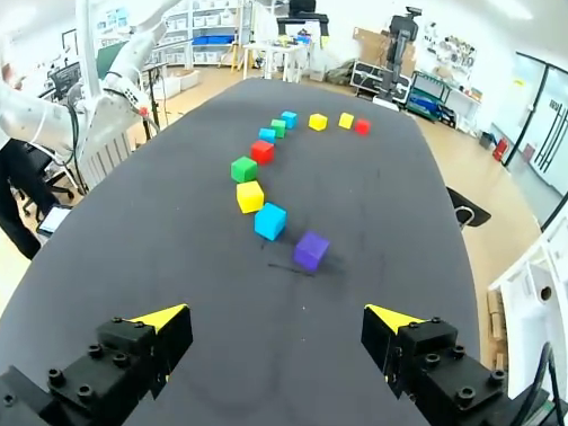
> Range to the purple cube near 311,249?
approximately 267 mm
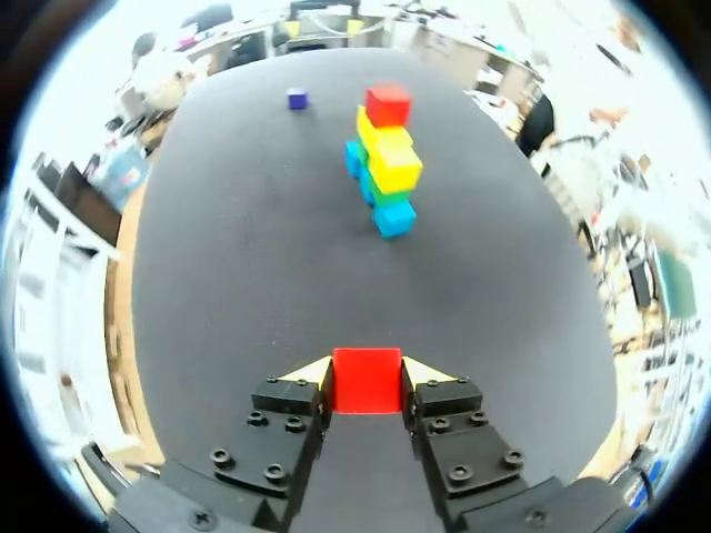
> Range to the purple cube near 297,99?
approximately 295 mm
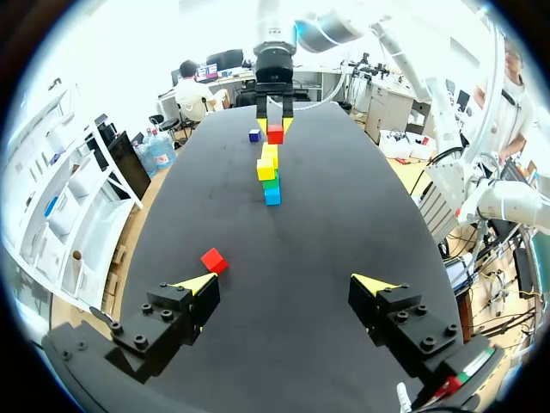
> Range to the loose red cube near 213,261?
approximately 275 mm
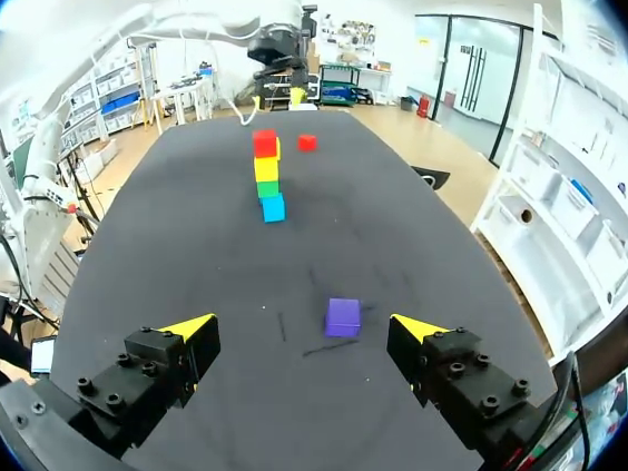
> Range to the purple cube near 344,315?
approximately 209 mm
